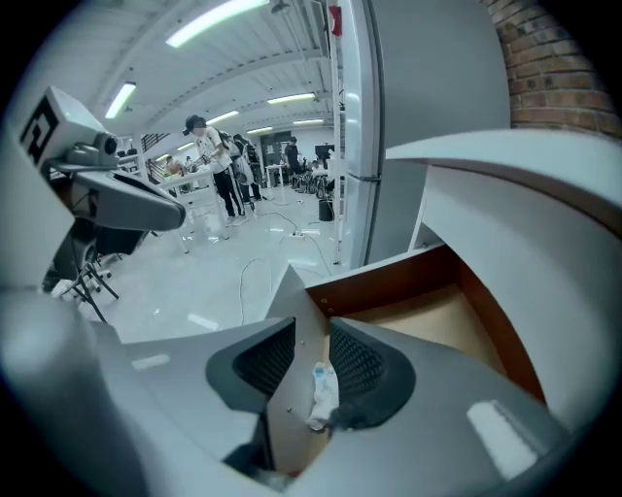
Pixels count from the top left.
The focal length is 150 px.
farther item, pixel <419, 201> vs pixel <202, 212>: pixel <202, 212>
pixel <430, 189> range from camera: 16 cm
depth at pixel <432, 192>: 15 cm
